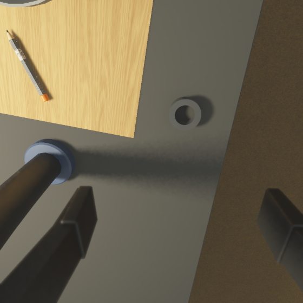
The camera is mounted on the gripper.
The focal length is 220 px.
Which has the larger distance to the camera, the pencil at (28, 67) or the spot at (31, 240)? The spot at (31, 240) is deeper.
From the camera, how far is the spot at (201, 297)? Answer in cm. About 179.8cm from the camera.
Are the camera and the spot at (248, 138) separated by more than 50cm? yes
How far into the scene is the spot at (55, 153), counting from the camera? Answer in cm. Estimated at 39.4cm.
Which is farther out, the spot at (59, 162) or the spot at (103, 72)? The spot at (59, 162) is deeper.
I'd like the distance from the camera to the spot at (146, 216). Answer in cm. Its depth is about 46.6cm.
Any idea how far the spot at (31, 240) is from the pencil at (28, 67)? Answer in cm. Close to 40.6cm.
I'm wondering how far the spot at (59, 162) is from the spot at (248, 138). Answer in cm. That's roughly 105.0cm.
